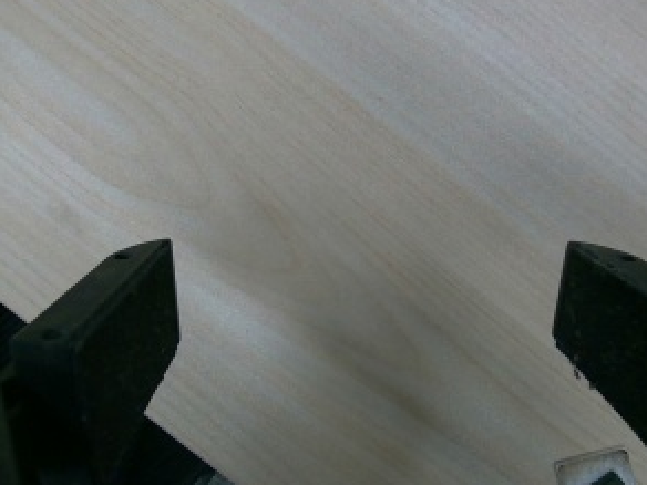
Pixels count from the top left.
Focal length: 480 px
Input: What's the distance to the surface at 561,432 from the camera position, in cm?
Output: 14.0
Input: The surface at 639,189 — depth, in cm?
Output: 13.2
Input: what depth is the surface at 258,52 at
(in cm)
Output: 13.3
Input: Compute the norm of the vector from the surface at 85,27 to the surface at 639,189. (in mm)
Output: 162
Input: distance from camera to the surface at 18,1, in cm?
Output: 13.5
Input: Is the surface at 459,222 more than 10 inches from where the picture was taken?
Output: no
